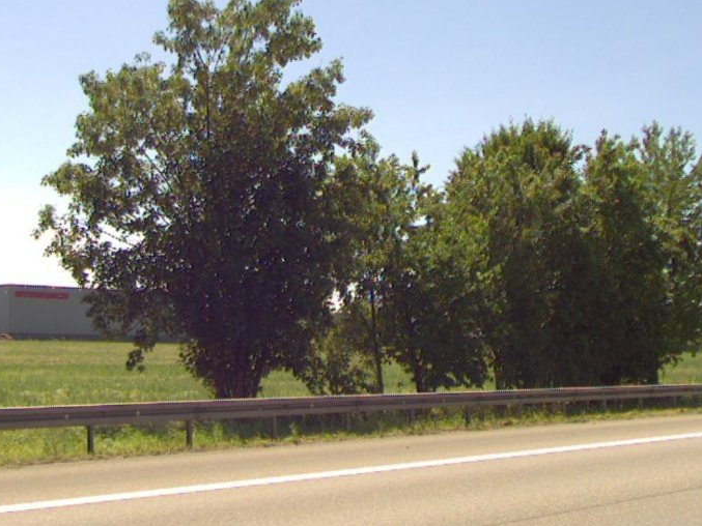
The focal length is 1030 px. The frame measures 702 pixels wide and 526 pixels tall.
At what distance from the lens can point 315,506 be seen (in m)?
9.67

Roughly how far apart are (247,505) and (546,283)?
25.4m

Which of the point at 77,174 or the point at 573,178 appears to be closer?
the point at 77,174

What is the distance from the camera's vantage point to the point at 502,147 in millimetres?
33232

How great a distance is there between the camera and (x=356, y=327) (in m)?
30.0

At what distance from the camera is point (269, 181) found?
77.3ft

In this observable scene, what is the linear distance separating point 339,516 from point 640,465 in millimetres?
6236

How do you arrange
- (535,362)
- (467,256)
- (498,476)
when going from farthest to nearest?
(535,362) → (467,256) → (498,476)

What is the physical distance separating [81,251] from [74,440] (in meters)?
7.07

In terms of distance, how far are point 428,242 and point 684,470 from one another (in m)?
15.5

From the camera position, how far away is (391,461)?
47.4 ft

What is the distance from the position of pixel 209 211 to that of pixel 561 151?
613 inches

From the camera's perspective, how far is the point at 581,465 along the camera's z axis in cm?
1392

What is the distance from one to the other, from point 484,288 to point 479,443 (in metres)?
12.8

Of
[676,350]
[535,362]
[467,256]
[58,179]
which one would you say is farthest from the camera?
[676,350]

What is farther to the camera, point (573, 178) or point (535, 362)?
point (573, 178)

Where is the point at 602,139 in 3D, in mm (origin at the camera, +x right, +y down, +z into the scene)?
(8101, -3830, 35990)

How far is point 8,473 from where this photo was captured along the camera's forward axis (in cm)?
1182

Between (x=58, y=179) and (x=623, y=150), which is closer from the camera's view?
(x=58, y=179)

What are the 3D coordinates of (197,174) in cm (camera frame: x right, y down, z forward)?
(-355, -196, 2356)

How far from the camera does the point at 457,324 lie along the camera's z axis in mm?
29771

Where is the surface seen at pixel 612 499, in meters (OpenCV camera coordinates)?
(2.59, 2.31, 10.72)

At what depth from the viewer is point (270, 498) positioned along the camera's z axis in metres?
10.1
